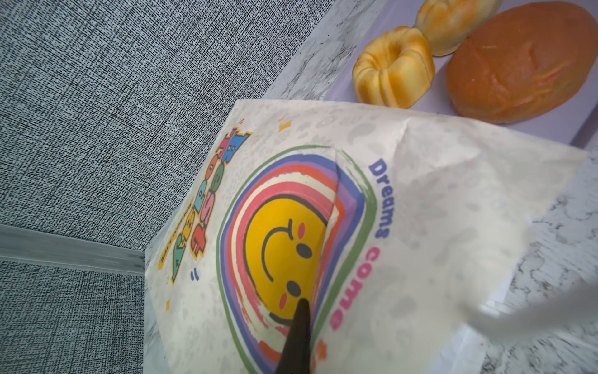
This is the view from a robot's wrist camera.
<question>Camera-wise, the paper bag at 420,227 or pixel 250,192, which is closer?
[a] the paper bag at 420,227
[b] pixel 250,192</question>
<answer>[a]</answer>
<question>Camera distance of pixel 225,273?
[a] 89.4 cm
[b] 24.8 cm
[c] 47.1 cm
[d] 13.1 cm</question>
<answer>[d]</answer>
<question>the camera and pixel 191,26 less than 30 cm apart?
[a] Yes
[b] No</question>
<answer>[b]</answer>
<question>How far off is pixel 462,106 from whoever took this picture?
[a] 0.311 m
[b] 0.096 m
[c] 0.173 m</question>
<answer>[c]</answer>
